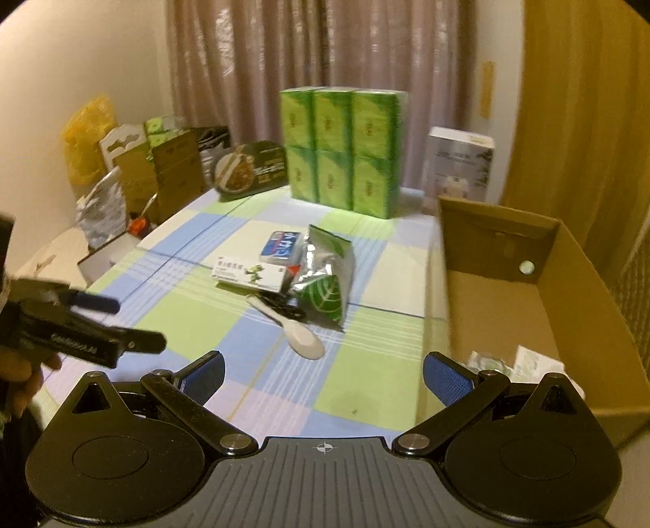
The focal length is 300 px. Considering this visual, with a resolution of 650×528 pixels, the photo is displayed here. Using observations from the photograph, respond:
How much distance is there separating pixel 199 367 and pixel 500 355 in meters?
0.364

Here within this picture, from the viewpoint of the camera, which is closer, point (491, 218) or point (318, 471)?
point (318, 471)

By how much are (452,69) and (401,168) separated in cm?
98.7

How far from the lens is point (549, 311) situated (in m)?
0.369

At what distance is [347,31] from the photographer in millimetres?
1112

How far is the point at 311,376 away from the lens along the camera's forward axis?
1.075 feet

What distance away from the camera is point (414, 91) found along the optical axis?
1198 mm

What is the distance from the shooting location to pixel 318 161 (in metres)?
0.600

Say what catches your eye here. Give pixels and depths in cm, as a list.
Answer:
- open cardboard box [540,297]: 40.6 cm
- blue pack [281,246]: 47.9 cm
- white spoon [298,334]: 35.6 cm
- white medicine box [248,273]: 42.8 cm

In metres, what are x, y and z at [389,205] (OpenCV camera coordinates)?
(0.132, -0.151, 0.588)

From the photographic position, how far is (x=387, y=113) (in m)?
0.469

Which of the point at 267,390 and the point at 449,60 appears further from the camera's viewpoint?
the point at 449,60

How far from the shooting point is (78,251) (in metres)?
1.057

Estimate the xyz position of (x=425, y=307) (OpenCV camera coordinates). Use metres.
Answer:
(0.143, 0.036, 0.409)

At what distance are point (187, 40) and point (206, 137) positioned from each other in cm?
75.6

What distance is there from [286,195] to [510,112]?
24.23 inches

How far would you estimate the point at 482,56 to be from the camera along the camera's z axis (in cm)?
84.6

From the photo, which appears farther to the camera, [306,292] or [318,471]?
[306,292]
